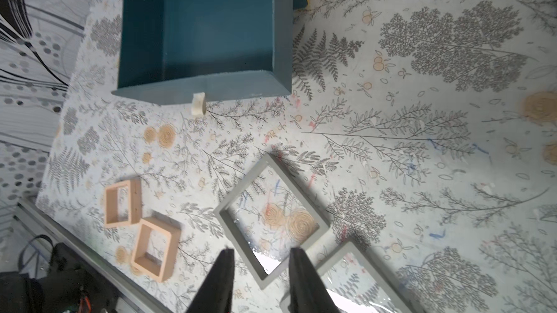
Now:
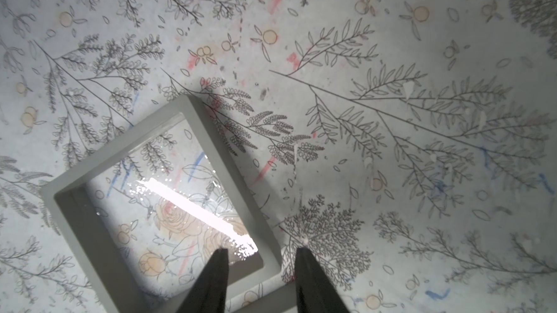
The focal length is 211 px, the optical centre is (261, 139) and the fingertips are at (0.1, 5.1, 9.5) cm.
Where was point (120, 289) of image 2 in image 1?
[251, 259]
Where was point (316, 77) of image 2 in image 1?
[324, 129]
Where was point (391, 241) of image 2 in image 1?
[394, 205]
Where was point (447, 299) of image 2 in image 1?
[446, 237]
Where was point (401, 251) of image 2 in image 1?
[402, 211]
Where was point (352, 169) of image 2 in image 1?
[357, 169]
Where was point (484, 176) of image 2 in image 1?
[437, 154]
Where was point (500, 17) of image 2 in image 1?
[409, 74]
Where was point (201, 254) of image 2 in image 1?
[288, 235]
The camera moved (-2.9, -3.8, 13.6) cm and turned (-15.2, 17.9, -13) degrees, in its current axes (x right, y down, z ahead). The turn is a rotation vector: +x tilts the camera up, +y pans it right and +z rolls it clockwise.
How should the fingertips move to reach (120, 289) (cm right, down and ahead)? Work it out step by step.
Same point in image 1: (251, 259)
Lens distortion: small
Corrected for the turn = (251, 259) rotated by (15.2, -17.9, 13) degrees = (166, 187)
Parallax in y = 187 - 289 = -102 px
Pixels from centre = 187 - 139 = 48 px
Depth = (focal length · move down - pixels from centre · move ahead) / parallax = (211 · (-3.8) - 48 · 13.6) / (-102) = (-801.8 - 652.8) / (-102) = -1454.6 / (-102) = 14.3 cm
Right of the camera ≈ -9.6 cm
Down from the camera ≈ 9.5 cm
Offset = (right, down, depth) - fingertips = (-9.6, 9.5, 14.3) - (0.1, 5.1, 9.5) = (-9.7, 4.4, 4.8) cm
Between the fingers? no
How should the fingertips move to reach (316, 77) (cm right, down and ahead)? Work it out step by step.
Same point in image 1: (324, 129)
Lens distortion: small
Corrected for the turn = (324, 129) rotated by (15.2, -17.9, 13) degrees = (265, 80)
Parallax in x = 265 - 316 = -51 px
Pixels from centre = 265 - 261 = 4 px
Depth = (focal length · move right - pixels from centre · move ahead) / parallax = (211 · (-2.9) - 4 · 13.6) / (-51) = (-611.9 - 54.4) / (-51) = -666.3 / (-51) = 13.1 cm
Right of the camera ≈ 3.4 cm
Down from the camera ≈ -3.6 cm
Offset = (right, down, depth) - fingertips = (3.4, -3.6, 13.1) - (0.1, 5.1, 9.5) = (3.3, -8.7, 3.6) cm
Between the fingers? no
